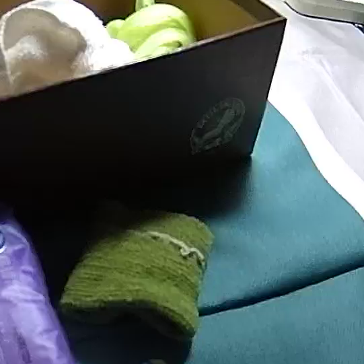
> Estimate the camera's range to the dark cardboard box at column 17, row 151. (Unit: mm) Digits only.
218
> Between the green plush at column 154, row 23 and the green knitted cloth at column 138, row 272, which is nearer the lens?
green knitted cloth
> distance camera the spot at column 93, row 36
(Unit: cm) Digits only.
28.0
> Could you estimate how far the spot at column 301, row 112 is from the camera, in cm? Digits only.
41.1
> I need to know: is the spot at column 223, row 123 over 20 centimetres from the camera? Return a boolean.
True
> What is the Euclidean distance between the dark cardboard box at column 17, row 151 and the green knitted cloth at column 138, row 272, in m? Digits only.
0.082
